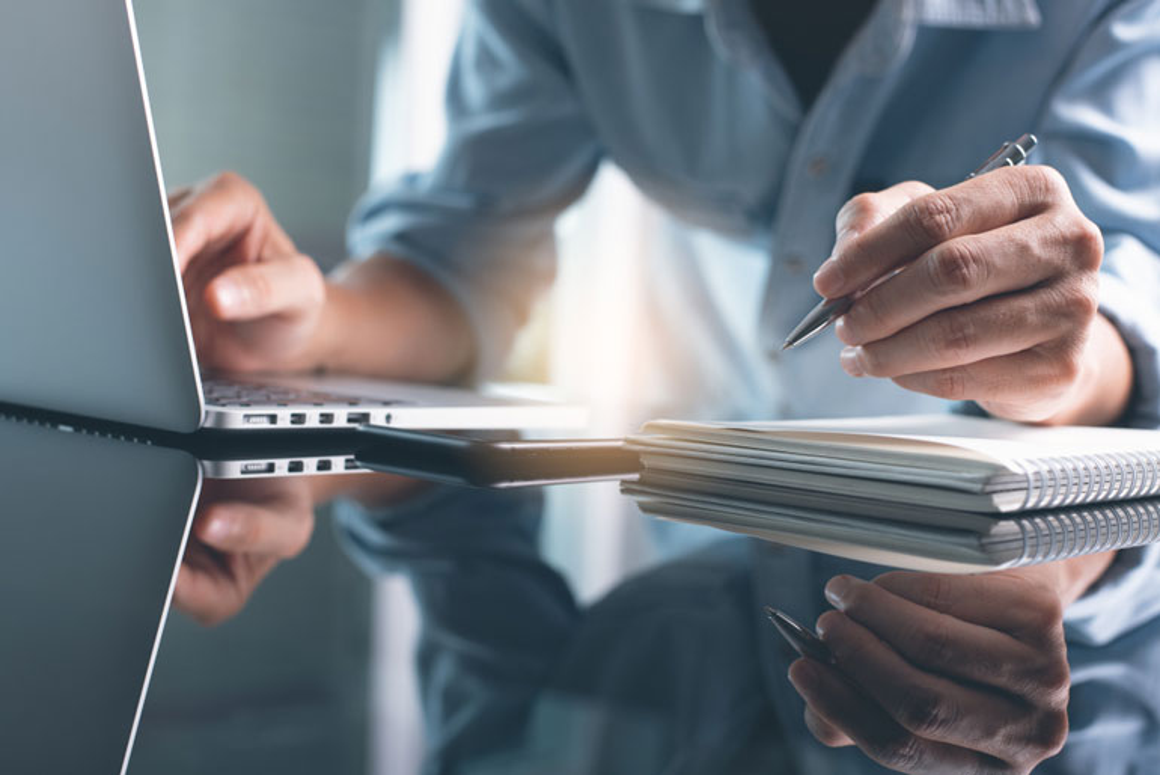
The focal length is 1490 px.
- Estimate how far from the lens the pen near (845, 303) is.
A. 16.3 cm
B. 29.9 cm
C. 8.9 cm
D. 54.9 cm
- D
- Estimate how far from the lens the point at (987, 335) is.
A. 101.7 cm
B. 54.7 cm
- B
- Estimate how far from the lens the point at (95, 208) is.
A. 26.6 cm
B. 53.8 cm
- B
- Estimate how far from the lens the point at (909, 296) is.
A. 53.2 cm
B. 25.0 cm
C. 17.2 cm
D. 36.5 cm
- A
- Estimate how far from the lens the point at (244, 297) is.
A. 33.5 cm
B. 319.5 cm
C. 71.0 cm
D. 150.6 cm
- C
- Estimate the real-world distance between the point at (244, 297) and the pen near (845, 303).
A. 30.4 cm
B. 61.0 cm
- A
